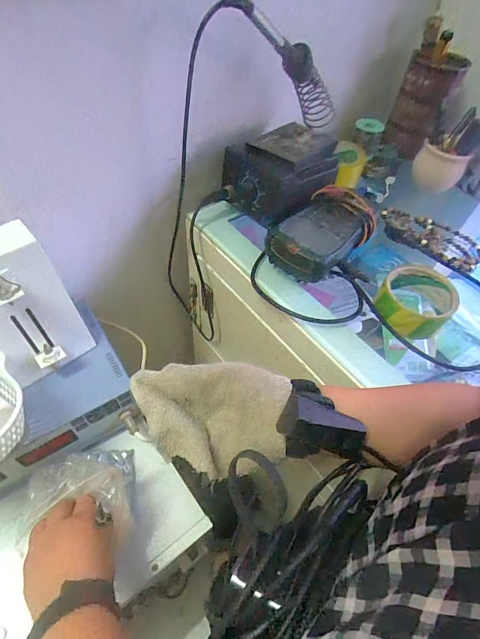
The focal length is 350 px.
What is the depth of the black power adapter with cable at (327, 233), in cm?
48.8
